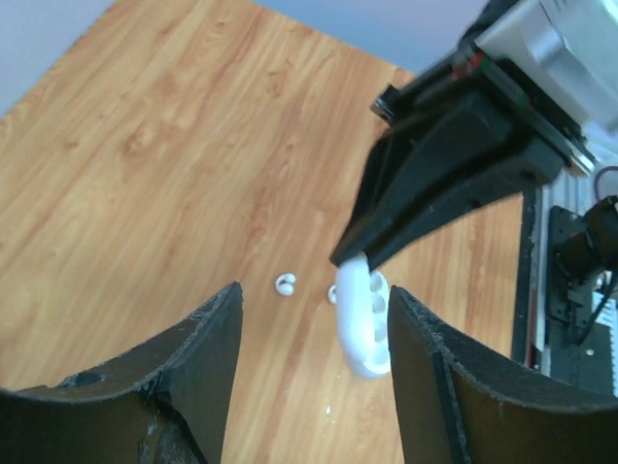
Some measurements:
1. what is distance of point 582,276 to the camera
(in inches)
Point 582,276 sits about 24.7 in away.
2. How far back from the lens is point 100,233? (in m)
Around 0.513 m.
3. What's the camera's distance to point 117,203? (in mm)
535 mm from the camera.
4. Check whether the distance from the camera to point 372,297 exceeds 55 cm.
Nope.
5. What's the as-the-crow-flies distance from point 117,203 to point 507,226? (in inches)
It comes to 21.5 in.
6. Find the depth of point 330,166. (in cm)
64.0 cm or so.
